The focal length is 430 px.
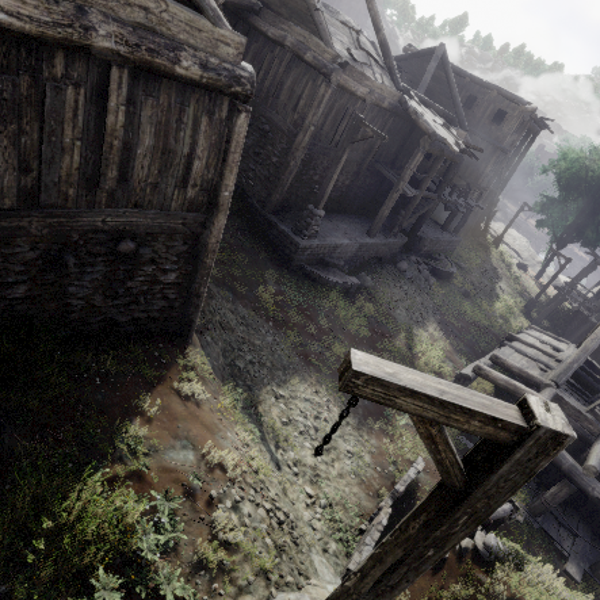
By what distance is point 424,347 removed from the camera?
60.2 feet

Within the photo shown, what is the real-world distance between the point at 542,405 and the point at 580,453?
15151 millimetres

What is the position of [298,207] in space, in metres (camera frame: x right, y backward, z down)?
(-0.01, -19.10, -3.99)

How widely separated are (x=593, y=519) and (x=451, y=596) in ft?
34.9

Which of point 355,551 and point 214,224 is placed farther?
point 355,551

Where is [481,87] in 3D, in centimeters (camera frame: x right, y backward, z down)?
(1246, -2944, -1448)

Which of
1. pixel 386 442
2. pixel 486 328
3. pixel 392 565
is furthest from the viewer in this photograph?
pixel 486 328

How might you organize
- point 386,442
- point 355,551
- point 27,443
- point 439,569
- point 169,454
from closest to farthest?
1. point 27,443
2. point 169,454
3. point 439,569
4. point 355,551
5. point 386,442

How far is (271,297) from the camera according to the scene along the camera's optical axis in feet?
49.5

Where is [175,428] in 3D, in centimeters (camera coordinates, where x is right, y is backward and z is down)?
(-207, -733, 217)

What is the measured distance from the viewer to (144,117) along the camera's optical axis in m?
6.27

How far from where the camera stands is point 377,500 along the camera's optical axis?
11011mm

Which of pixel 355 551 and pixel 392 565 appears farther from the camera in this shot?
pixel 355 551

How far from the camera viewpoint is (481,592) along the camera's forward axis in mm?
7006

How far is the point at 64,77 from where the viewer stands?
5413 millimetres

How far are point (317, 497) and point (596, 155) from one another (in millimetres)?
38387

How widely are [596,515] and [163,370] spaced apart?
609 inches

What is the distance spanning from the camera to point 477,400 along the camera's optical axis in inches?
104

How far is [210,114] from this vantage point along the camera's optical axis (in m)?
6.89

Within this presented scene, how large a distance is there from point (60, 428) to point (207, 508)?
2.43 meters

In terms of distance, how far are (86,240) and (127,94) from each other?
2261mm

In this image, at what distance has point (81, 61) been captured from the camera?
17.8 feet

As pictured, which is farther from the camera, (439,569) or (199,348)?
(199,348)
